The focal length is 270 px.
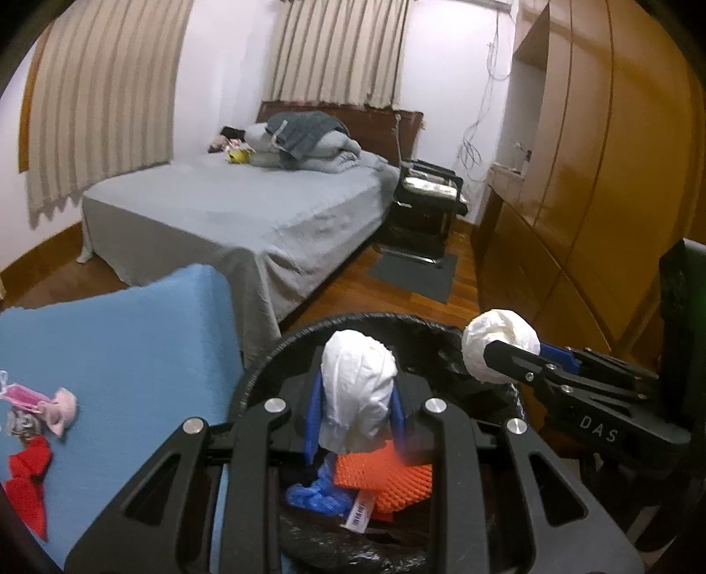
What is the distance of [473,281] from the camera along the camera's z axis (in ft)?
5.666

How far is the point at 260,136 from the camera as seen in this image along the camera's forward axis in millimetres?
1556

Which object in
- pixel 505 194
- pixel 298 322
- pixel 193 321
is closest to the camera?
pixel 193 321

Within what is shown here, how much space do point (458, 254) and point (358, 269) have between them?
37.30 inches

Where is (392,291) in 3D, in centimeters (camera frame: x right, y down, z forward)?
(19.7, 0.6, 143.1)

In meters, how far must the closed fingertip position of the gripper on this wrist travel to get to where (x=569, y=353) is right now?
0.142

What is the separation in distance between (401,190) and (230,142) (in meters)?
2.156

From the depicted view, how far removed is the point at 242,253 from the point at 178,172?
1298 mm

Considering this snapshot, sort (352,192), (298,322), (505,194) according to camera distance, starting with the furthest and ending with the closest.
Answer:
1. (505,194)
2. (352,192)
3. (298,322)

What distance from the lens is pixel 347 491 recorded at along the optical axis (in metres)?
0.270

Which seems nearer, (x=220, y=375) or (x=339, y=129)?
(x=220, y=375)

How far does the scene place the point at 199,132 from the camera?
2.296 metres

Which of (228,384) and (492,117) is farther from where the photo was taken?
(492,117)

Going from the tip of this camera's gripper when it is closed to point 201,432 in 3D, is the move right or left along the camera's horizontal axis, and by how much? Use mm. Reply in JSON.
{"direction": "left", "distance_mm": 43}

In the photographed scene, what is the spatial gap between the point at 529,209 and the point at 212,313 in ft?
4.010

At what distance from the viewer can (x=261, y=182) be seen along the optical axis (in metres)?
1.223

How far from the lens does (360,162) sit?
198.9 centimetres

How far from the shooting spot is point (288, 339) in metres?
0.320

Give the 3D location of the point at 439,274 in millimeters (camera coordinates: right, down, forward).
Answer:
(539, -100, 1686)

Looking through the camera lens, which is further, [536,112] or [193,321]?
[536,112]

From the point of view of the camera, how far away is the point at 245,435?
0.201 ft

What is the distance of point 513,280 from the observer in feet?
3.364

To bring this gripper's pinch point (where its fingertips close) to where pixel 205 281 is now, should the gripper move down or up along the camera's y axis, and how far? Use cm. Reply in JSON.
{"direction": "up", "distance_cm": 5.1}

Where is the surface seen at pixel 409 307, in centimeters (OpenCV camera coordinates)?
(27.0, 8.5, 134.2)

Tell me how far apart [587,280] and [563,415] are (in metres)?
0.631

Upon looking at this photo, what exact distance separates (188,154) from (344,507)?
326.3cm

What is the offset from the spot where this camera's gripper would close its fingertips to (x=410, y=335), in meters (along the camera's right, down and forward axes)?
(0.078, 0.030, 0.248)
